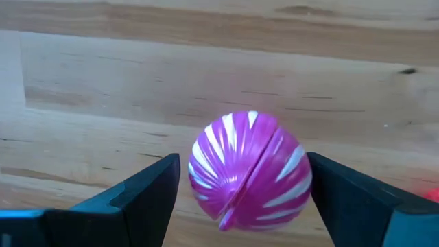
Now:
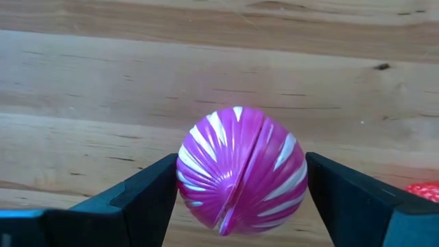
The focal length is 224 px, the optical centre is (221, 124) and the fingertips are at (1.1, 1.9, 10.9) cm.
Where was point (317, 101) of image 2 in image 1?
[339, 104]
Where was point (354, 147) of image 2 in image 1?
[374, 150]
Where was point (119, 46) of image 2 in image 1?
[151, 49]
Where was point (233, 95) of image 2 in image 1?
[257, 96]
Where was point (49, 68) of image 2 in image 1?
[85, 69]
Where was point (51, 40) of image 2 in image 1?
[88, 43]
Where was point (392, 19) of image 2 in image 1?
[420, 24]
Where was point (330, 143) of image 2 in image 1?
[350, 145]
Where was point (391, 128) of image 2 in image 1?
[412, 132]
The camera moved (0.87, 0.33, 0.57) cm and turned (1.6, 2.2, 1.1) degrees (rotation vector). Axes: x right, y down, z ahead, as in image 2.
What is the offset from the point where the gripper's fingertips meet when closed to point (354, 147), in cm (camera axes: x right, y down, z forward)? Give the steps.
Match in image 1: (374, 150)
Lens distortion: small
With the camera's turn undone = (374, 150) rotated by (-1.6, -2.2, -1.1) degrees = (363, 153)
Disparity in x = 363 - 354 = 9 px, too small to triangulate
Depth ~ 11.5 cm
Right of the camera = (x - centre x) * depth / focal length = (354 - 221) * 11.5 / 224 = 6.8 cm
Down from the camera = (y - centre y) * depth / focal length = (147 - 124) * 11.5 / 224 = 1.2 cm
Offset = (right, down, depth) - fingertips = (6.8, 1.2, 11.5) - (1.1, 1.9, 10.9) = (5.7, -0.7, 0.6) cm
Between the fingers? no
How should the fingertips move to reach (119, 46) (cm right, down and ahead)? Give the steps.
Match in image 1: (151, 49)
Lens distortion: small
With the camera's turn undone = (151, 49) rotated by (-1.6, -2.2, -1.1) degrees = (141, 56)
Disparity in x = 141 - 119 = 22 px
Pixels from centre = 141 - 221 = -80 px
Depth = (focal length * move right - pixels from centre * move ahead) / disparity = (224 * 0.87 - (-80) * 0.57) / 22 = (194.88 - (-45.6)) / 22 = 240.48 / 22 = 10.9 cm
Right of the camera = (x - centre x) * depth / focal length = (119 - 221) * 10.9 / 224 = -5.0 cm
Down from the camera = (y - centre y) * depth / focal length = (46 - 124) * 10.9 / 224 = -3.8 cm
Offset = (right, down, depth) - fingertips = (-5.0, -3.8, 10.9) - (1.1, 1.9, 10.9) = (-6.1, -5.7, 0.0) cm
Between the fingers? no
